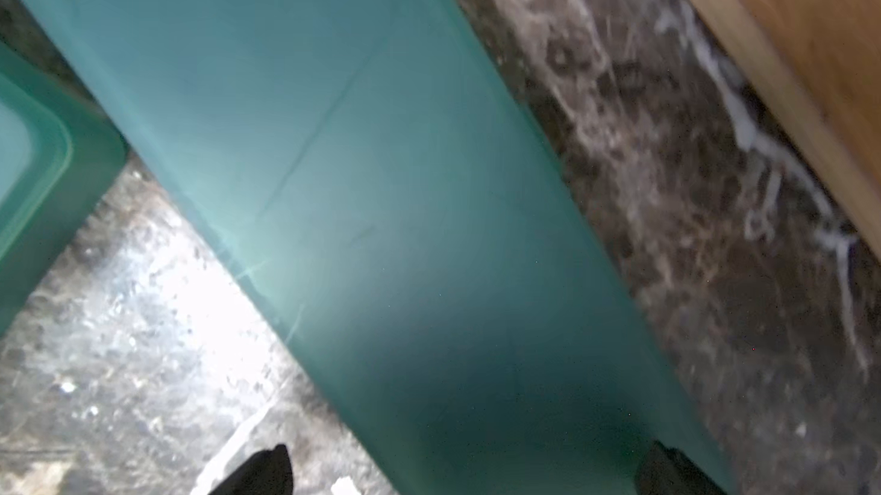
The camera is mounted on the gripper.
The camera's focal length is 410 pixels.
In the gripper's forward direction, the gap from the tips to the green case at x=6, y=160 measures 16 mm.
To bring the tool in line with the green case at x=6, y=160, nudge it left.
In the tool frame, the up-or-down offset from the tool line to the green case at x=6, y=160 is 63 mm up.
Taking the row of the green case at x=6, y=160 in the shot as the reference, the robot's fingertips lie below it.
